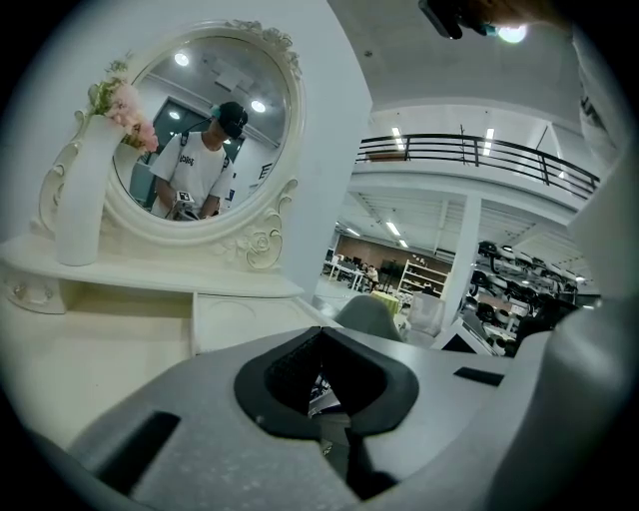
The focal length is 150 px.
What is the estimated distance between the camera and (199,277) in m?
0.274

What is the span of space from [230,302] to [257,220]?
9.20 inches

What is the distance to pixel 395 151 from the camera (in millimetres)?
2406

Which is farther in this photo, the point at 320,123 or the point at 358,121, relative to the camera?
the point at 358,121

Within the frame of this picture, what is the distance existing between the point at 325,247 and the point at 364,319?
48.6 cm

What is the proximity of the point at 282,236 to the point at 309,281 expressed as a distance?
11.76 inches

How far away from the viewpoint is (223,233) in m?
0.334

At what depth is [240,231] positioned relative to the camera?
37.1 cm

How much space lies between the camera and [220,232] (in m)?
0.327

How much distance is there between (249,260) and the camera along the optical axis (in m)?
0.412

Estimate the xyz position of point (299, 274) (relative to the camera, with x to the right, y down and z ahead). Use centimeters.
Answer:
(-8.4, 9.1, 62.2)

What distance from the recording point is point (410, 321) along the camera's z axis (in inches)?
56.75

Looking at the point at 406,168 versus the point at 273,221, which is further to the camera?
the point at 406,168

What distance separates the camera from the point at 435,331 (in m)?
1.347

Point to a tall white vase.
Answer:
(80, 200)

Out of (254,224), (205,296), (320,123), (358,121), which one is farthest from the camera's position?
(358,121)

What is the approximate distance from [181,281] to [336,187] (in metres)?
0.671

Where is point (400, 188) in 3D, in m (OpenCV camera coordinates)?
(1.353, -1.081, 2.201)
